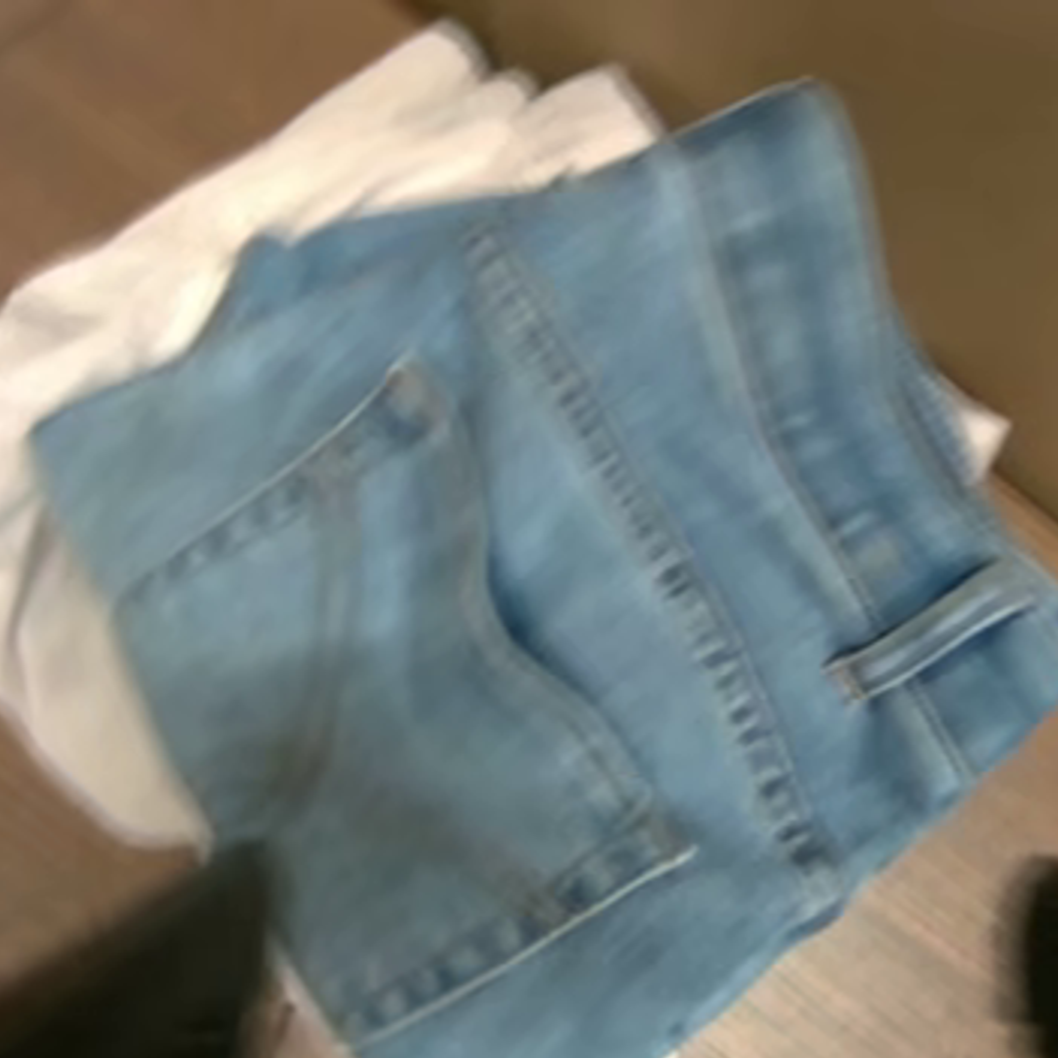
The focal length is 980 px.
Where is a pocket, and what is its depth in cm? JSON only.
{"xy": [387, 749], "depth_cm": 22.6}
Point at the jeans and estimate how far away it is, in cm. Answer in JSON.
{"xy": [595, 622], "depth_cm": 23.9}
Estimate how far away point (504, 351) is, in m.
0.250
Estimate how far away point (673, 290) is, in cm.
25.1
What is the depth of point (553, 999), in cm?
21.9
